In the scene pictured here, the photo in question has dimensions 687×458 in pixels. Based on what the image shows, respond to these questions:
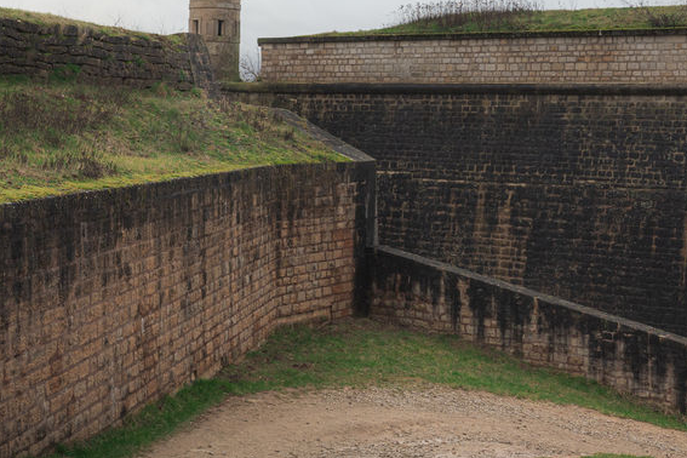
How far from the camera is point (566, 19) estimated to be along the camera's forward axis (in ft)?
83.6

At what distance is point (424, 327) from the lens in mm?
17407

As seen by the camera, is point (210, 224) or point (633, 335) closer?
point (210, 224)

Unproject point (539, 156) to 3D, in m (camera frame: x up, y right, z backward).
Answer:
(1.41, 3.82, -21.81)

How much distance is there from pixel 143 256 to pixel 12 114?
3.39 m

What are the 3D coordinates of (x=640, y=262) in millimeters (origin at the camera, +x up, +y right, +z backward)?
(-583, 5352, -20437)

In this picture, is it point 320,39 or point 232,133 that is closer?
point 232,133

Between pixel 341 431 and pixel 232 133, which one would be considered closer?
pixel 341 431

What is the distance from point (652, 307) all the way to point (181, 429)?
11.9 meters

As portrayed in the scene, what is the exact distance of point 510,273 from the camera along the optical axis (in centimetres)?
2166

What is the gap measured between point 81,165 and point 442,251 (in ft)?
40.7

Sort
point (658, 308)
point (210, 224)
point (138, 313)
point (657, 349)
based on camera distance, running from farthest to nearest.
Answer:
1. point (658, 308)
2. point (657, 349)
3. point (210, 224)
4. point (138, 313)

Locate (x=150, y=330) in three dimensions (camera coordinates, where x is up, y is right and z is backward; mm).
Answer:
(-968, -1866, -11010)

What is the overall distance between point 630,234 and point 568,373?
487 centimetres

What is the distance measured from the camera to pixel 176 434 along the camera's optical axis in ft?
34.7

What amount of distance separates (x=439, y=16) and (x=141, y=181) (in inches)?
689

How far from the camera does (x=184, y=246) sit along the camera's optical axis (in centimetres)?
1190

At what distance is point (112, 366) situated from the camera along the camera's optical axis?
1012cm

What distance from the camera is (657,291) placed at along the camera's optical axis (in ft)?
66.6

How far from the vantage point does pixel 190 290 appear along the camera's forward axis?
1215 cm

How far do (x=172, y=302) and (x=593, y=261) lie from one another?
11217 mm

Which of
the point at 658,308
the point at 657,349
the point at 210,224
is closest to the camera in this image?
the point at 210,224

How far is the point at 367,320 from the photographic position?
17.6 metres
